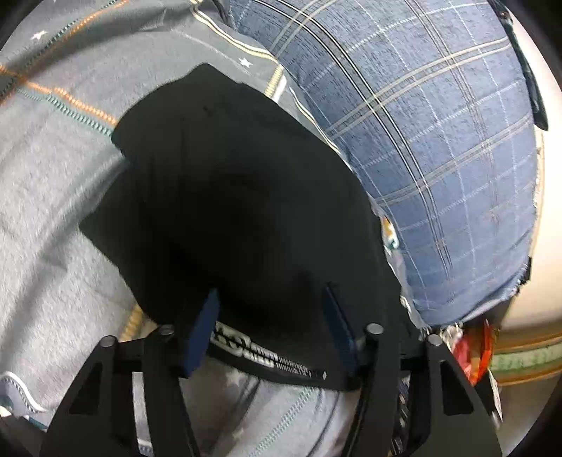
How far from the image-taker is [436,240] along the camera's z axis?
348mm

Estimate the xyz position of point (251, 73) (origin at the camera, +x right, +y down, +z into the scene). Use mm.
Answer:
(-25, -188, 210)

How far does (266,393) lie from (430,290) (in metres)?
0.51

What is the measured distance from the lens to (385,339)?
0.07 metres

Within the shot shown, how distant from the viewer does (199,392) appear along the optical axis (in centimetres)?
10.9

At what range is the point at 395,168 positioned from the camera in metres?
0.29

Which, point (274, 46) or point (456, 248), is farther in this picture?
point (456, 248)

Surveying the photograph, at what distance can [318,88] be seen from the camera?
251 millimetres

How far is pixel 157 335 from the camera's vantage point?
0.228 ft

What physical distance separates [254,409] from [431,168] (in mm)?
386

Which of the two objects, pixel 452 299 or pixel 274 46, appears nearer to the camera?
pixel 274 46

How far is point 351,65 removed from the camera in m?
0.21

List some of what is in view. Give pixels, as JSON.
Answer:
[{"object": "waistband", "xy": [266, 355]}]

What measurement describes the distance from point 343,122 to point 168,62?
24.2 cm

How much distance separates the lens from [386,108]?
0.774ft

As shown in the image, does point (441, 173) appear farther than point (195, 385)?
Yes

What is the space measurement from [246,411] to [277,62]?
1.312 ft

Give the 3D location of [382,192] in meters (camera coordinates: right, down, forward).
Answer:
(0.186, -0.063, 0.330)
